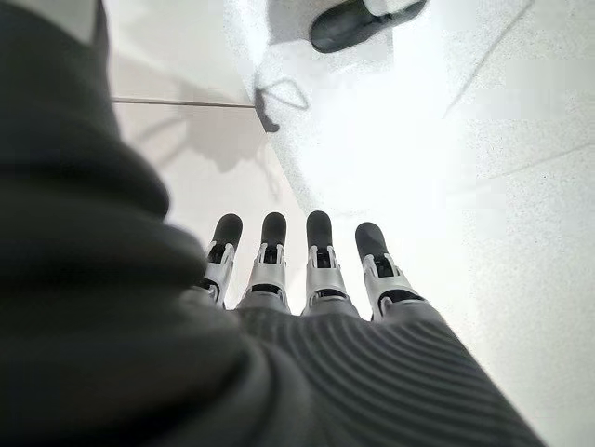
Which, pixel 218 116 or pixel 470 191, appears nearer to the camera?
pixel 218 116

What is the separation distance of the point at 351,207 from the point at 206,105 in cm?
34.5

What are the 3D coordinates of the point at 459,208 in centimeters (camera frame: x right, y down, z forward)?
(34.4, -2.9, 50.6)

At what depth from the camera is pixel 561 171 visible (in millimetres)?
465

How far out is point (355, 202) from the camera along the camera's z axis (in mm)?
521

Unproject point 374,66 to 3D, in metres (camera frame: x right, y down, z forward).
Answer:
(0.170, -0.263, 0.461)

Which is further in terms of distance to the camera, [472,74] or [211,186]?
[472,74]

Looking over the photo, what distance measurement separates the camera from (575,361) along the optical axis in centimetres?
54.3

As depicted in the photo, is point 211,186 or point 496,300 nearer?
point 211,186

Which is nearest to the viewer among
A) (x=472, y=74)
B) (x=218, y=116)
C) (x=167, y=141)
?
(x=167, y=141)

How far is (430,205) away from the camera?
51.0 centimetres

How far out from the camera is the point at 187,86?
0.772 feet

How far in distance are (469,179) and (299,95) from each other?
0.337 m

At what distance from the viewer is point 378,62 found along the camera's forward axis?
0.459 meters

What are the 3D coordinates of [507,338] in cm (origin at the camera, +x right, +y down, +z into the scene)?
(47.5, 23.2, 55.0)

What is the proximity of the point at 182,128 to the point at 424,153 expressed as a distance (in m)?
0.442

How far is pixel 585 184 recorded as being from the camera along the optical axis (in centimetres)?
46.2

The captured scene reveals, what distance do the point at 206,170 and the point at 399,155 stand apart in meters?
0.399

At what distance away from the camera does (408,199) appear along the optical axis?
0.511m

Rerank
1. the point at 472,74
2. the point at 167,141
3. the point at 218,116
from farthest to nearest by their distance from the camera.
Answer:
the point at 472,74
the point at 218,116
the point at 167,141

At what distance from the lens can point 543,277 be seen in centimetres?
51.4

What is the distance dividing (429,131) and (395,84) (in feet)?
0.329

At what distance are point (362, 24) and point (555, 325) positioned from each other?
67.1cm
